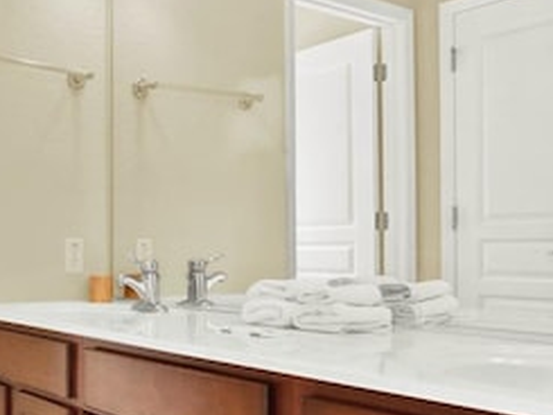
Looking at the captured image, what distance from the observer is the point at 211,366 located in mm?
1359

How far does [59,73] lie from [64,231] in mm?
533

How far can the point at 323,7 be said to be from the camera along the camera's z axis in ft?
6.28

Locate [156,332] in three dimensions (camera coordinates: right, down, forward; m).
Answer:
(-0.26, 0.27, 1.58)

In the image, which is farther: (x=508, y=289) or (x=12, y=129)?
(x=12, y=129)

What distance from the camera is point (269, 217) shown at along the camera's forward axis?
2.09m

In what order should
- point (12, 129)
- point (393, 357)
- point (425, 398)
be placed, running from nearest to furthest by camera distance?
point (425, 398) → point (393, 357) → point (12, 129)

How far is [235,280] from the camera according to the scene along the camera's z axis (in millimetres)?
2180

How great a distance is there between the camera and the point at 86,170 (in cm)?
251

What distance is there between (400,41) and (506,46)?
24 cm

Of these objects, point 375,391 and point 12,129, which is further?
point 12,129

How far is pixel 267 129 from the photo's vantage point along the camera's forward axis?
2.11 meters

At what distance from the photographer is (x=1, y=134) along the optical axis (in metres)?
2.29

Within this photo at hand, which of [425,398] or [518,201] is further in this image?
[518,201]

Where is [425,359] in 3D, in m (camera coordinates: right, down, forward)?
(0.23, 0.24, 1.26)

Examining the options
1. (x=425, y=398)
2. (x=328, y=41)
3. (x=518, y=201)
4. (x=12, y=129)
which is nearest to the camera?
(x=425, y=398)

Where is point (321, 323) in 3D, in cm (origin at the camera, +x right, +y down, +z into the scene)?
(9, 24, 160)

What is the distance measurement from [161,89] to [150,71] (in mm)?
82

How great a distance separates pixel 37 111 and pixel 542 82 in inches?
60.3

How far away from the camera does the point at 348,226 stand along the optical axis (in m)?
1.87

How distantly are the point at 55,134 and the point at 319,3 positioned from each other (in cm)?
100

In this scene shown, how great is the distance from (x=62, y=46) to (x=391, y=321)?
1.48 metres

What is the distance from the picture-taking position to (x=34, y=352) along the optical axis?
6.09 feet
